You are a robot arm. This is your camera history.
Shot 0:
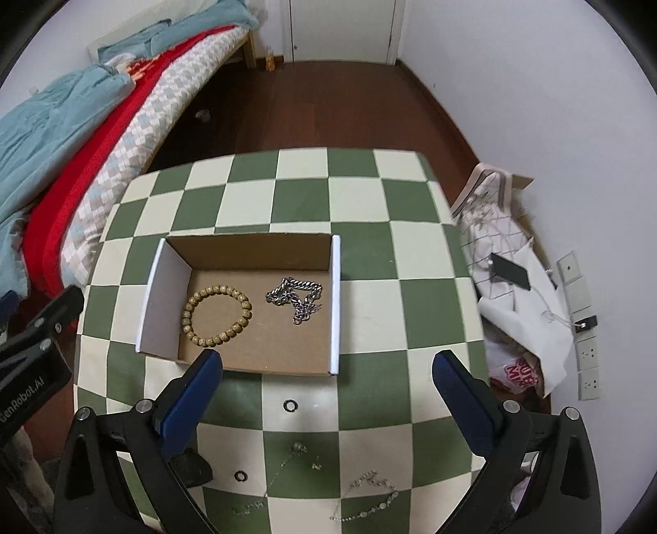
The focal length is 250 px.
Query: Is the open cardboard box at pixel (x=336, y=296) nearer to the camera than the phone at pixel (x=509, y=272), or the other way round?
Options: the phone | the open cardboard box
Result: the open cardboard box
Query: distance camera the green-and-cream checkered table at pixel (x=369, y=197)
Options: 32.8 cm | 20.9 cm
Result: 32.8 cm
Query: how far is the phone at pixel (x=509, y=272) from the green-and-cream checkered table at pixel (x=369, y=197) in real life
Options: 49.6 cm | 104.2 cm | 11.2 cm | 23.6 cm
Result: 49.6 cm
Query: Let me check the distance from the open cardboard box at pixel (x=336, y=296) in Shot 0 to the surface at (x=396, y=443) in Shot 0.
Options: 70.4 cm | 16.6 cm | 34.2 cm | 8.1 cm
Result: 16.6 cm
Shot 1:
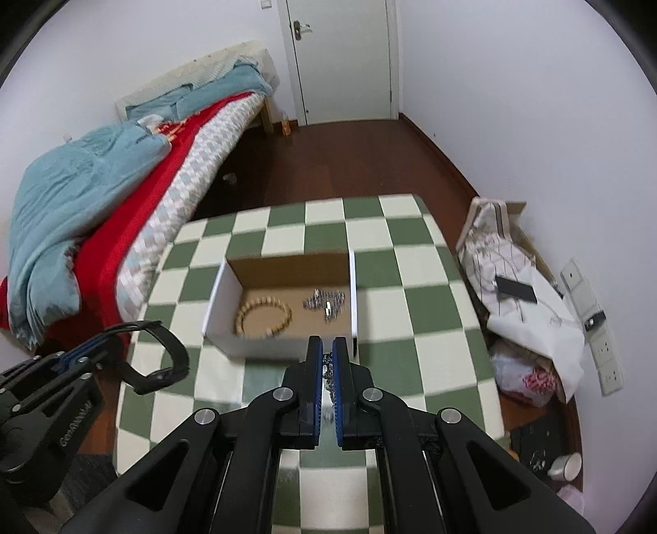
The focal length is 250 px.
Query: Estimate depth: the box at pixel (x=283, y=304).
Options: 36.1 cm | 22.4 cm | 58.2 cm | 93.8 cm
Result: 36.1 cm
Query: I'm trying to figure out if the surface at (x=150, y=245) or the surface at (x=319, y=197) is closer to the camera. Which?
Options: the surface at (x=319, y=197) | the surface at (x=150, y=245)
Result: the surface at (x=150, y=245)
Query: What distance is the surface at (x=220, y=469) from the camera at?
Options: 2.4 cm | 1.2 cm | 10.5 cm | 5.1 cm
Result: 5.1 cm
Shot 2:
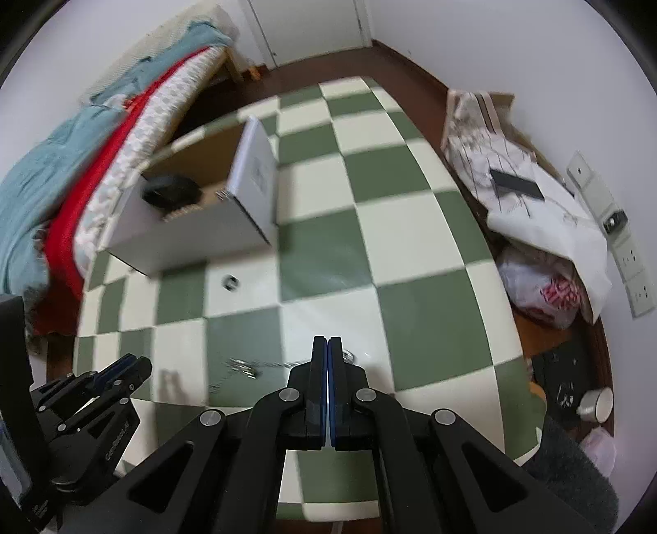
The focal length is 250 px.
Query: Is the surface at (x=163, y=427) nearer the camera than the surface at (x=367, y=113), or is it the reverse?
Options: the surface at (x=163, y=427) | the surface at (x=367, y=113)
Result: the surface at (x=163, y=427)
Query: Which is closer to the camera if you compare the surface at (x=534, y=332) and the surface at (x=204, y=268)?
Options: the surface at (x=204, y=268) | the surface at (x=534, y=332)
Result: the surface at (x=204, y=268)
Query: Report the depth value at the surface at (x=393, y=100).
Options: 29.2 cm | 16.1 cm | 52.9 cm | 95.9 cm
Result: 29.2 cm
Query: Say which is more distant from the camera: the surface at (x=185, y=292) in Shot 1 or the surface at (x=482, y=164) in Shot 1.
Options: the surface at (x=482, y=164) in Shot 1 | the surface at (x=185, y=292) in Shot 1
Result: the surface at (x=482, y=164) in Shot 1
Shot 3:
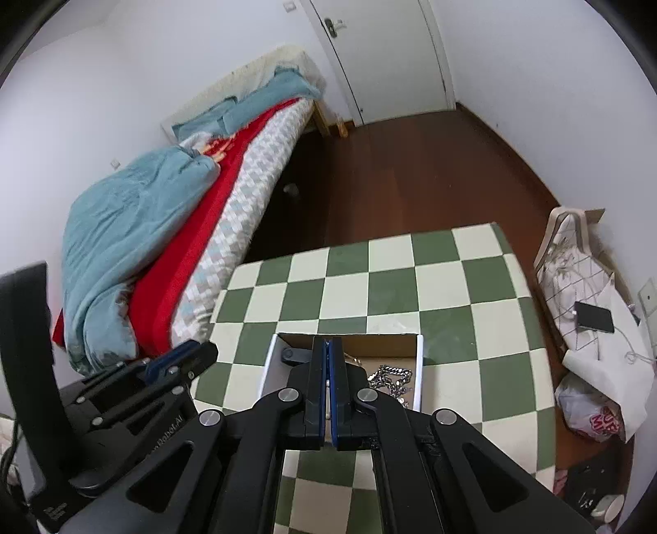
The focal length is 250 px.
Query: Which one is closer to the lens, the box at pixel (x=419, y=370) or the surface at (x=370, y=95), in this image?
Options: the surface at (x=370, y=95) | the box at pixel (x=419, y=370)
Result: the box at pixel (x=419, y=370)
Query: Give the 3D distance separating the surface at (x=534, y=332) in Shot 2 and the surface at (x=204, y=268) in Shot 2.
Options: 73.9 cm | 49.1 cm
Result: 73.9 cm
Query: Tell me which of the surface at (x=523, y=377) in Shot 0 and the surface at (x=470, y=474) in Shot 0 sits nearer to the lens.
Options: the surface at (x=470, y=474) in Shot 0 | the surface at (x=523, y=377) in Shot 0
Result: the surface at (x=470, y=474) in Shot 0
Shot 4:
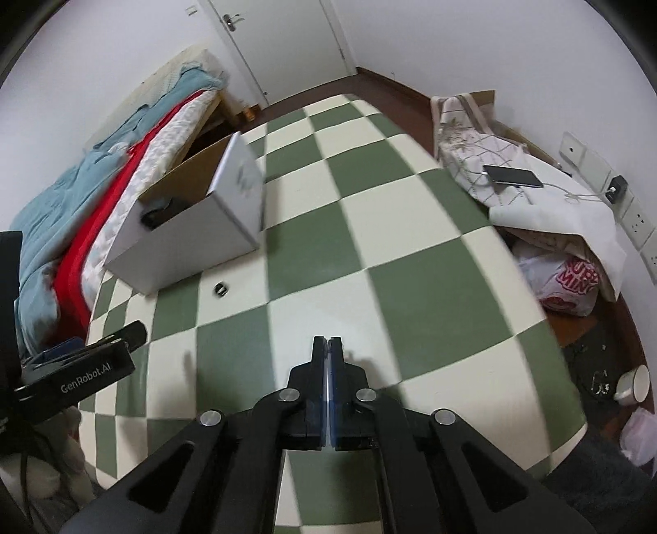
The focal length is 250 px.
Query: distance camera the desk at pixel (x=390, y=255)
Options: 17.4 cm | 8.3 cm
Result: 17.4 cm
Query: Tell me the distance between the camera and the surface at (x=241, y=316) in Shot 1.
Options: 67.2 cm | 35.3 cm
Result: 35.3 cm
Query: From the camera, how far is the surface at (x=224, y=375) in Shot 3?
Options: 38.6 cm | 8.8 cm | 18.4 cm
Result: 38.6 cm
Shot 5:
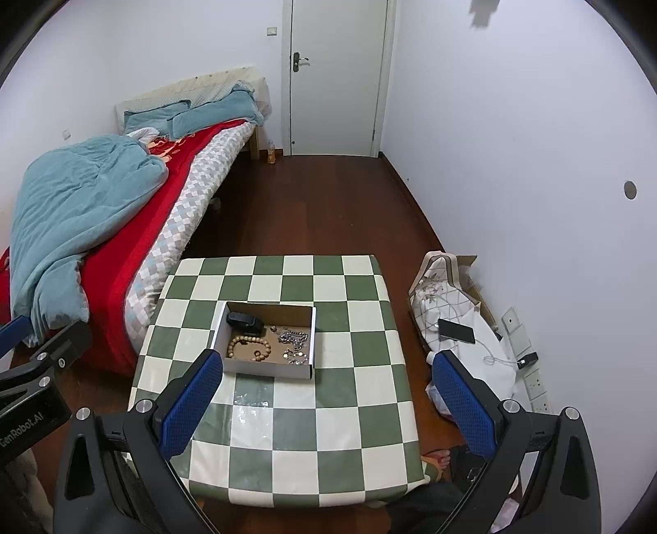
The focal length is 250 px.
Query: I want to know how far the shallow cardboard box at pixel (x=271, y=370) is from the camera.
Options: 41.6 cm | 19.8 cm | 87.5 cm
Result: 41.6 cm
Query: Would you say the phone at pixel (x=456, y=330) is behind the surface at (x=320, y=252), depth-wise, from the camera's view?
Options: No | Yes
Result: No
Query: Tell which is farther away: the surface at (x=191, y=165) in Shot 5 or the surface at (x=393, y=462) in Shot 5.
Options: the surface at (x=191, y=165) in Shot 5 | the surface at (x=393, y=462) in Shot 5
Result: the surface at (x=191, y=165) in Shot 5
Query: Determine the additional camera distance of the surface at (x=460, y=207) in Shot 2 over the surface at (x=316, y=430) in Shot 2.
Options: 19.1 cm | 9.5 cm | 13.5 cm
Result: 13.5 cm
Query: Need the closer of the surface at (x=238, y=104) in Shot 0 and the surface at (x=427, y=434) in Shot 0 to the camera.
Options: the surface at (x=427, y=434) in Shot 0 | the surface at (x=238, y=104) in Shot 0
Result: the surface at (x=427, y=434) in Shot 0
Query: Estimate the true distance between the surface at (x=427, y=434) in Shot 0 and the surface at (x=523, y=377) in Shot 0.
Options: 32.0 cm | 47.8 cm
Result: 47.8 cm
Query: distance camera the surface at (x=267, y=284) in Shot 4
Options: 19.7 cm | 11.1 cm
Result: 19.7 cm
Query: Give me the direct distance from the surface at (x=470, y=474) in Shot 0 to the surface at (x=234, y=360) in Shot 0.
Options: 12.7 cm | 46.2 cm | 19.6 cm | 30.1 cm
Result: 30.1 cm
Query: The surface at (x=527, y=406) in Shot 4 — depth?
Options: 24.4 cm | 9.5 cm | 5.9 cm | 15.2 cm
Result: 9.5 cm
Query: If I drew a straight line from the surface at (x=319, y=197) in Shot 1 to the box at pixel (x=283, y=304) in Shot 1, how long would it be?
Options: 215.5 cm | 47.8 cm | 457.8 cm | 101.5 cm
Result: 101.5 cm
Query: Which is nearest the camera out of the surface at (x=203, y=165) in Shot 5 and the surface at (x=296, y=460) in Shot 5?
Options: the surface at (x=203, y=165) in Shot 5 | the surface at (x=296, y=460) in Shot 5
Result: the surface at (x=296, y=460) in Shot 5
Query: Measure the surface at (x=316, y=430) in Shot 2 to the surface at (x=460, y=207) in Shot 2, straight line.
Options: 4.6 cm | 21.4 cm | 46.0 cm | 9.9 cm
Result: 21.4 cm
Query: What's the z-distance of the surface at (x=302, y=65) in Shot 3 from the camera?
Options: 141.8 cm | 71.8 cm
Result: 141.8 cm
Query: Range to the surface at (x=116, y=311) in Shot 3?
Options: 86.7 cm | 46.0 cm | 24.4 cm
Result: 46.0 cm
